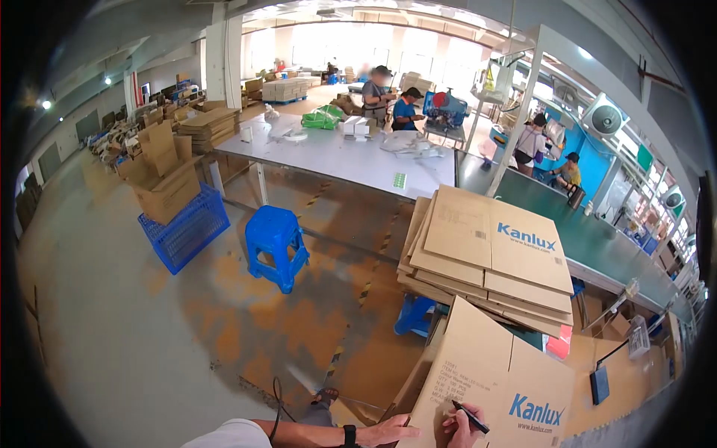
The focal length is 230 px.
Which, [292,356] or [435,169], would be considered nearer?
[292,356]

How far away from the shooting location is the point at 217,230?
1878 mm

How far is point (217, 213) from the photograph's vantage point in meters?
1.88

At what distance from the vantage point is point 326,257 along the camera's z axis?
192.1cm

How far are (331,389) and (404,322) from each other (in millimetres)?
658

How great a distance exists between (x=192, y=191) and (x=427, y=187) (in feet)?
6.37

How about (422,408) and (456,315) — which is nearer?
(422,408)

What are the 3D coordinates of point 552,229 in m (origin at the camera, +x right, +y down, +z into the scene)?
(1.069, 0.005, 0.986)

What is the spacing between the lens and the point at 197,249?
167.9cm

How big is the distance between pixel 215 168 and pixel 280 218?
1.33 m

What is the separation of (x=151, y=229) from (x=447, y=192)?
2307mm

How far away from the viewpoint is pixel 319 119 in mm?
2120

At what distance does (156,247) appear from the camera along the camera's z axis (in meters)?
1.36

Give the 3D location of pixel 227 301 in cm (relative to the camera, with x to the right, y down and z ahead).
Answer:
(-102.1, 54.4, 142.6)

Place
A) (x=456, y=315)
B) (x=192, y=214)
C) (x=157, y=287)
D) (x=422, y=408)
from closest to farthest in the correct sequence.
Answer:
(x=422, y=408), (x=456, y=315), (x=157, y=287), (x=192, y=214)

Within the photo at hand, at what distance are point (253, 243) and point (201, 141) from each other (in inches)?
42.17

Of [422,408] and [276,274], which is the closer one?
[422,408]

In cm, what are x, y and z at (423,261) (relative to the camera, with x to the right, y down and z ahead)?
(21.7, 11.9, 82.2)

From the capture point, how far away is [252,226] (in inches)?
54.07

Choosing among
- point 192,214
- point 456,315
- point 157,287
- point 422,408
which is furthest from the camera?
point 192,214

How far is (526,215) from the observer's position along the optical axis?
1.04 meters

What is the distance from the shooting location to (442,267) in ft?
2.62

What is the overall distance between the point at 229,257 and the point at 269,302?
1.901ft
